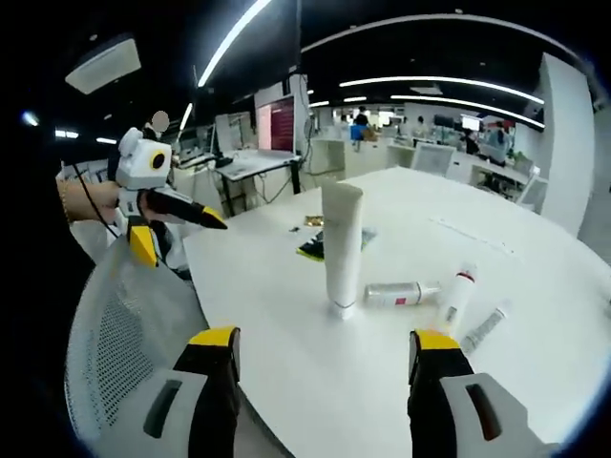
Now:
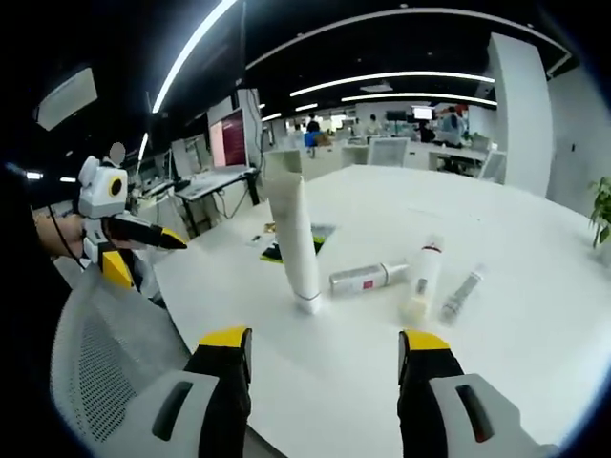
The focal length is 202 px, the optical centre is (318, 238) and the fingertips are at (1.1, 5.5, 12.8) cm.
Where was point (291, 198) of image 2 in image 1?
[347, 211]
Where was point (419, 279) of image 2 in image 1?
[449, 307]
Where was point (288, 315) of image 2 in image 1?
[319, 316]
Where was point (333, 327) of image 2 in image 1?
[362, 337]
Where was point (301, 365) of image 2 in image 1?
[323, 369]
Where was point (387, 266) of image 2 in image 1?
[421, 286]
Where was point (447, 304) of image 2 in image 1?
[468, 336]
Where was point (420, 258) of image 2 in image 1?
[453, 284]
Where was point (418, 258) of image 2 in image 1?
[452, 283]
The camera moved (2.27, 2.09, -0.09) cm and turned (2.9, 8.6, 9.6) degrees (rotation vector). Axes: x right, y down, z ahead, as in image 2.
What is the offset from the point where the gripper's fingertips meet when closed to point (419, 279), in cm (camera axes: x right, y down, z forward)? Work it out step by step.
In image 1: (449, 307)
Lens distortion: too large to triangulate
Estimated depth ≈ 24.3 cm
Right of the camera ≈ 13.6 cm
Down from the camera ≈ 5.5 cm
Offset = (right, down, depth) − fingertips = (13.6, 5.5, 24.3) − (1.1, 5.5, 12.8) = (12.5, 0.0, 11.5) cm
Would closing now pinch that exact spot? no
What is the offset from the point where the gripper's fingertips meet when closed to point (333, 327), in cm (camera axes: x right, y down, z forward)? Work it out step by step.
In image 1: (362, 337)
Lens distortion: too large to triangulate
Estimated depth ≈ 24.2 cm
Right of the camera ≈ 2.0 cm
Down from the camera ≈ 11.6 cm
Offset = (right, down, depth) − fingertips = (2.0, 11.6, 24.2) − (1.1, 5.5, 12.8) = (0.9, 6.1, 11.4) cm
Would closing now pinch that exact spot? no
